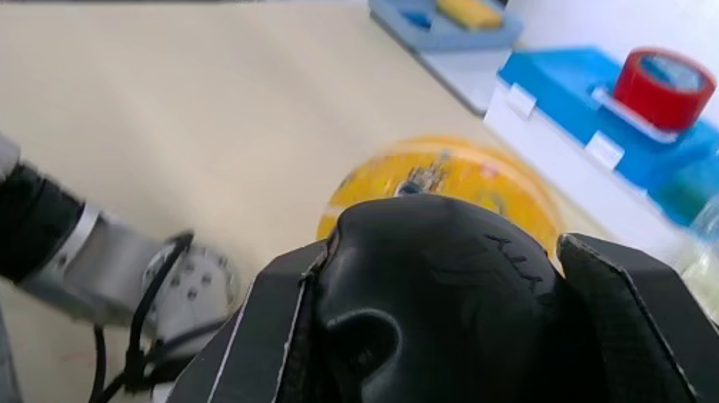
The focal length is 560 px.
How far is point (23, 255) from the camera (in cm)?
27.8
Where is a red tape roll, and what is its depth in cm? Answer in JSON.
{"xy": [663, 87], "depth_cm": 56.5}
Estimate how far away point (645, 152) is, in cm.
55.5
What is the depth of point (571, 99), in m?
0.58
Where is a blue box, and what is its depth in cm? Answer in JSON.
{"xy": [403, 6], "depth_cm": 84.6}
